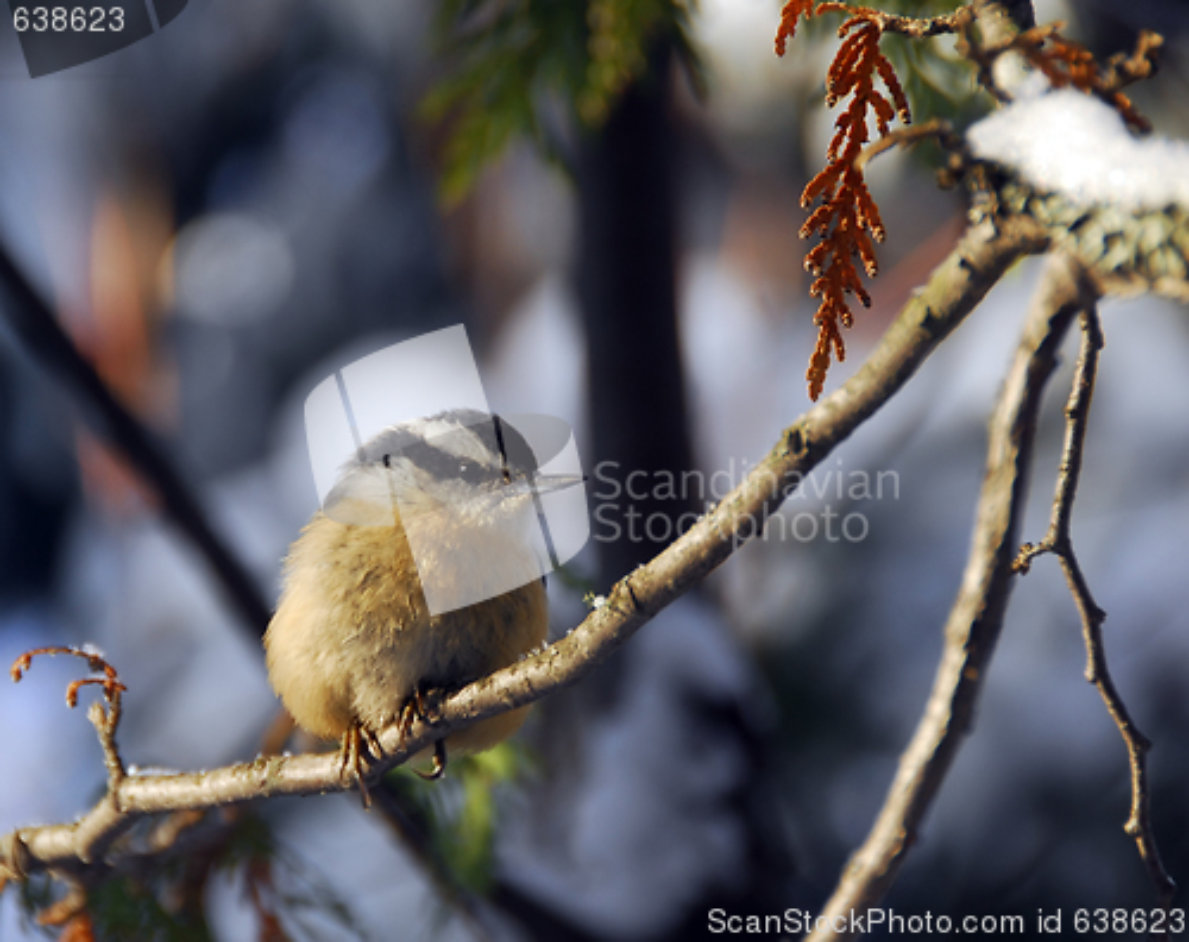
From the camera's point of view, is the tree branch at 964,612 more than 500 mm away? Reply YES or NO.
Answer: NO
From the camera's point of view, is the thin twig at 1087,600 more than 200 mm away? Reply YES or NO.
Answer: YES
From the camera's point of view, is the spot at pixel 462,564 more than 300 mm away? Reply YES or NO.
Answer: YES
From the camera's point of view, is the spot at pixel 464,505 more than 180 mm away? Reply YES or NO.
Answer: YES
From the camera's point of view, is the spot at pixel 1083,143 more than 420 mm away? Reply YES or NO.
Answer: NO
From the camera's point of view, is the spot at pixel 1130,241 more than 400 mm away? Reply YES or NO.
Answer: NO
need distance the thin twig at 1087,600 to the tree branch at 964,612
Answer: 29 mm
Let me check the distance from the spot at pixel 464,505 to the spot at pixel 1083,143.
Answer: 227 mm
